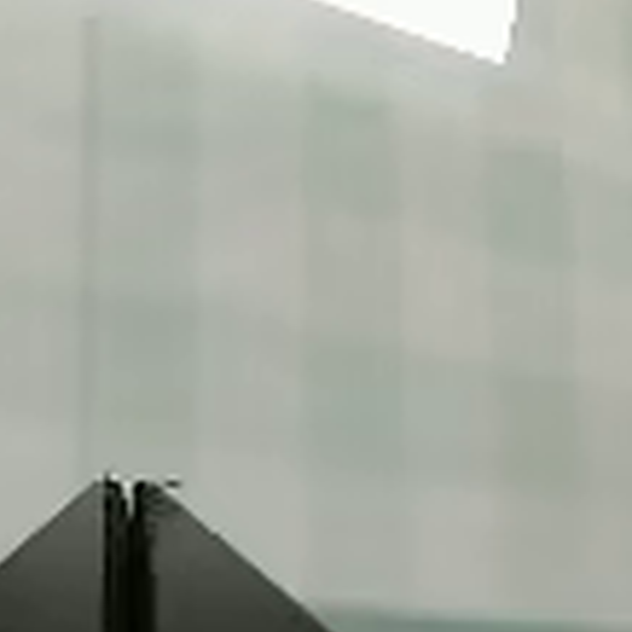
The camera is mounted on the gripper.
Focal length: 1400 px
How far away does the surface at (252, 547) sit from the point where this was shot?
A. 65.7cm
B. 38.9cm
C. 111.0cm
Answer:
B
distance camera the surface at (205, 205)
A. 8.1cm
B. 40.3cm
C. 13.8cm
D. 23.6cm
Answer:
B
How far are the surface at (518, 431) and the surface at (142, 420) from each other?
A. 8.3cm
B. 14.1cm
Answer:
B
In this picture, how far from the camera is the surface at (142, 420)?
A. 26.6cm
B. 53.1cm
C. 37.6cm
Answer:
C
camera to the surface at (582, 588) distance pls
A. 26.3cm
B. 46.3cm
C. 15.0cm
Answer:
B
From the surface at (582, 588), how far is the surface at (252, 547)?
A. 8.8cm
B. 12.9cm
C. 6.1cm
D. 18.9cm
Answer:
B
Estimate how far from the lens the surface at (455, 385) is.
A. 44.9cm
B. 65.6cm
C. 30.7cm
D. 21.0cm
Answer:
A
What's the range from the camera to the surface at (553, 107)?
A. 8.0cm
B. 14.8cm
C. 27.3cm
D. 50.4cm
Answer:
D
